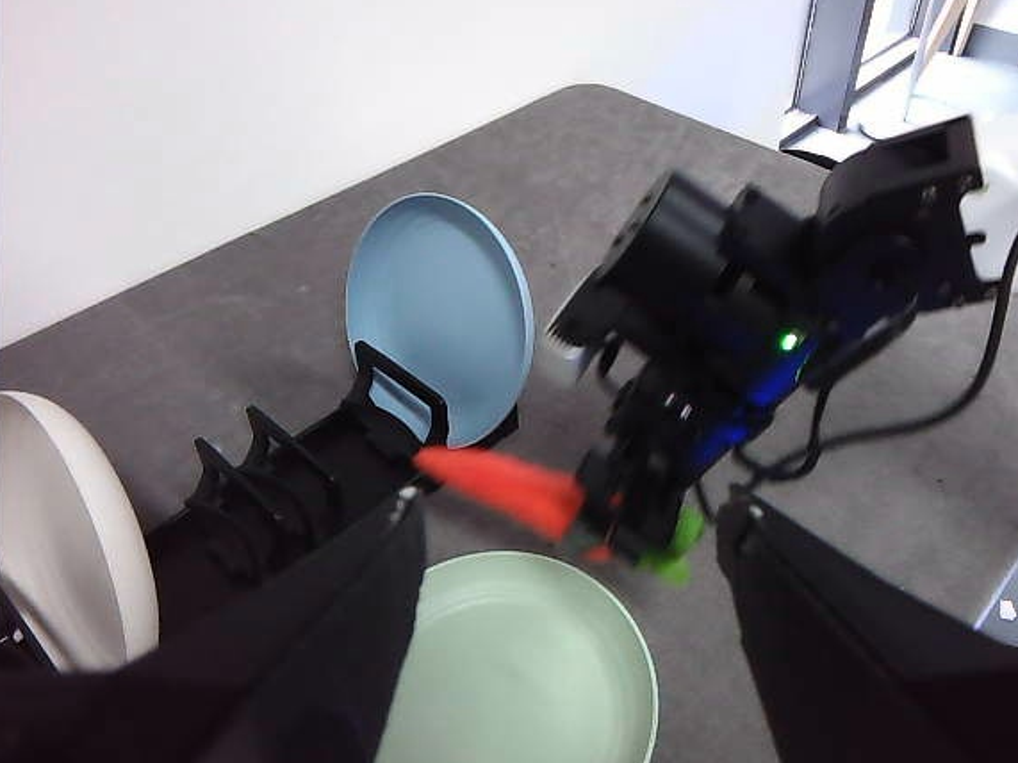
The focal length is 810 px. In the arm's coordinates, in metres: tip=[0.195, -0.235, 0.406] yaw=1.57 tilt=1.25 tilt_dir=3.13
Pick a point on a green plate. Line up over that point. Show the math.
Green plate: pixel (525, 678)
Where the gripper would land: below the image
Error right in the image ≈ -0.031 m
Error up in the image ≈ 0.188 m
Image right, in the arm's axes = (cos(yaw), sin(yaw)) = (cos(1.57), sin(1.57)) = (0.001, 1.000)
Image up, in the arm's axes = (-sin(yaw), cos(yaw)) = (-1.000, 0.001)
Move = error right · image right + error up · image up = -0.031 · (0.001, 1.000) + 0.188 · (-1.000, 0.001) = (-0.188, -0.031) m
New position = tip + move = (0.195, -0.235) + (-0.188, -0.031) = (0.007, -0.266) m
Length of the move = √((-0.188)² + (-0.031)²) = 0.191 m
Lined up to begin with (within 0.02 m)? 0.191 ≥ 0.02, so no
